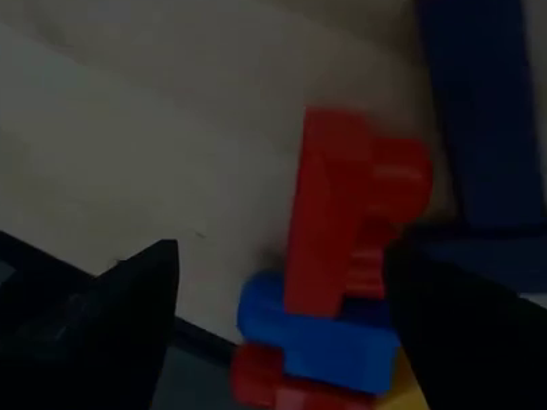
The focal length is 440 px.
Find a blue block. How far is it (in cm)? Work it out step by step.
Position in the image: (319, 340)
Endpoints: (238, 309), (396, 355)
Size in pixels = √((396 - 238)² + (355 - 309)²) = 165 px
True size ≈ 6.0 cm
Distance from the camera = focal length × true size / size in pixels = 440 × 6.0 / 165 = 16.0 cm
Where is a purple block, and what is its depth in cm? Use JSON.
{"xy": [483, 97], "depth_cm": 12.2}
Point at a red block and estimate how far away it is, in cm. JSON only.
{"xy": [348, 228], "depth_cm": 13.0}
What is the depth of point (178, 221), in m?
0.18
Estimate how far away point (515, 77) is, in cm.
11.7
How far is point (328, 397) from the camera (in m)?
0.16
